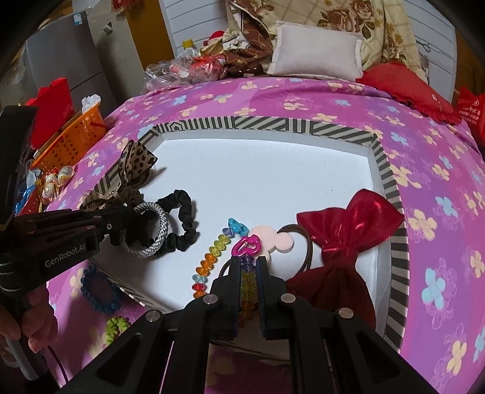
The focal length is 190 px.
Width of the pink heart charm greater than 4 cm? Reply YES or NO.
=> NO.
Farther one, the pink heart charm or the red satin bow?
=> The pink heart charm.
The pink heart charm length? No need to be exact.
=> Roughly 2 cm.
